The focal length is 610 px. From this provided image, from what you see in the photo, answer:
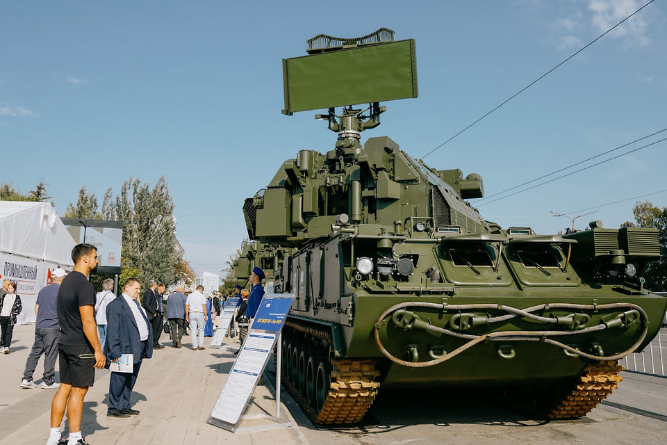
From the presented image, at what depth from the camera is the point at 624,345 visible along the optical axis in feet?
24.4

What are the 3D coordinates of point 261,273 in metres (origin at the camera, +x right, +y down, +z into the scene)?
(-1.55, 1.09, 13.33)

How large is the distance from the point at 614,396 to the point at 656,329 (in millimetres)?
3429

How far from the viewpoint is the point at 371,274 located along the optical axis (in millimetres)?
6881

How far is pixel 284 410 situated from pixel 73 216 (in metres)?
45.5

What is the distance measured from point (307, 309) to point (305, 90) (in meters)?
7.78

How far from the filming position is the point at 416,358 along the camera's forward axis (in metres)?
6.72

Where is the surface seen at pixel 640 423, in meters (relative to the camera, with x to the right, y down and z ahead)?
(4.04, 2.64, 8.10)

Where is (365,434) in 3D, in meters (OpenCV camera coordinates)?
(0.39, 2.52, 7.40)

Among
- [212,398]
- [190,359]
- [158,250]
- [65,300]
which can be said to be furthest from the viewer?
[158,250]

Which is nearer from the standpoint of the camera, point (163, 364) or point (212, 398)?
point (212, 398)

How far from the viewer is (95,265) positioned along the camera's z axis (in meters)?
6.31

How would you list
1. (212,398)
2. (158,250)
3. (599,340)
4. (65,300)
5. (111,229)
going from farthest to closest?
(158,250), (111,229), (212,398), (599,340), (65,300)

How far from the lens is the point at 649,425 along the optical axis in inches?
313

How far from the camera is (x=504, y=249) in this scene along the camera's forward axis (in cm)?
784

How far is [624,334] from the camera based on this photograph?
7.25m

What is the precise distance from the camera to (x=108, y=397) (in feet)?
29.5

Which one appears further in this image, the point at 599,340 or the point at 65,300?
the point at 599,340

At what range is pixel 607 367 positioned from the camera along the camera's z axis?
25.2ft

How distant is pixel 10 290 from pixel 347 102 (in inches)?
364

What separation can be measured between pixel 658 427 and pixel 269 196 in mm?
8741

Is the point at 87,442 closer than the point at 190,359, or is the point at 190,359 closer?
the point at 87,442

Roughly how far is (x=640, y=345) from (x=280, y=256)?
9.51 meters
